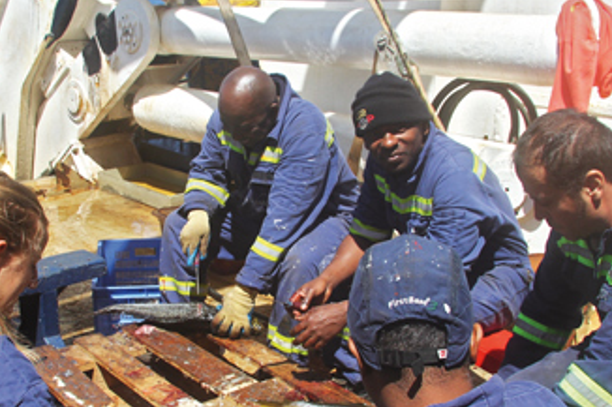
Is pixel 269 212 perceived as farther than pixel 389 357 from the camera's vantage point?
Yes

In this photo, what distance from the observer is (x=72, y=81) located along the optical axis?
6298 millimetres

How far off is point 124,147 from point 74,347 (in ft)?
13.4

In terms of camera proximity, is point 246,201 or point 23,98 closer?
point 246,201

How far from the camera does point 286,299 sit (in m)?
3.39

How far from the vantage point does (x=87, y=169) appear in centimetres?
659

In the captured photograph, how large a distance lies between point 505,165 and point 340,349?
176 cm

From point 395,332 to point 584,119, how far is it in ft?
3.61

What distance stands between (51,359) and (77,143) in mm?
4071

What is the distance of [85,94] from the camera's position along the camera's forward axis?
6.21m

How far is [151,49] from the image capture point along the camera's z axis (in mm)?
5661

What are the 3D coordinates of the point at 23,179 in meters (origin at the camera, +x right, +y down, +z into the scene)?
(-2.72, -0.24, 6.99)

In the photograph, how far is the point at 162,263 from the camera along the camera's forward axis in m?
3.86

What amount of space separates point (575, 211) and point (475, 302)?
32.2 inches

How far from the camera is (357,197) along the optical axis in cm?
374

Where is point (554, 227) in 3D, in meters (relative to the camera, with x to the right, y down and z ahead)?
(0.77, 0.08, 2.35)

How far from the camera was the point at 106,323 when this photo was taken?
12.1 feet

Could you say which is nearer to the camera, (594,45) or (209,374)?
(209,374)

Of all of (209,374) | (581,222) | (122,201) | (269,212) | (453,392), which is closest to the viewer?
(453,392)

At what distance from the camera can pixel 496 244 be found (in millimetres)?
3109

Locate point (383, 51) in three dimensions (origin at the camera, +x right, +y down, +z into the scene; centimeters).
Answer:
(44, -86, 428)

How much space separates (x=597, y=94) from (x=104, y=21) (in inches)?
148

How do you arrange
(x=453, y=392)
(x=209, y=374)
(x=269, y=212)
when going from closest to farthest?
1. (x=453, y=392)
2. (x=209, y=374)
3. (x=269, y=212)
